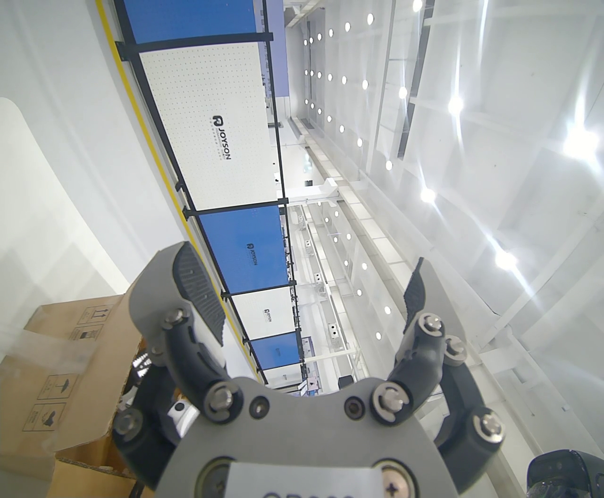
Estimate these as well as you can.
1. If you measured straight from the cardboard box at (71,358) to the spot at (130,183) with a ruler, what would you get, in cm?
183.9 cm.
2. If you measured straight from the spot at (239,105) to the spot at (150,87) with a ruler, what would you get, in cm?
75.9 cm.
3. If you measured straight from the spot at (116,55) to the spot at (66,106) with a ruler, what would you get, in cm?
87.4 cm.
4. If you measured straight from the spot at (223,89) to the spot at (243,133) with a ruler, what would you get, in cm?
39.3 cm.
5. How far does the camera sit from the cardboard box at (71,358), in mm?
288 mm.
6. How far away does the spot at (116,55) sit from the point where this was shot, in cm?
159.0 cm.
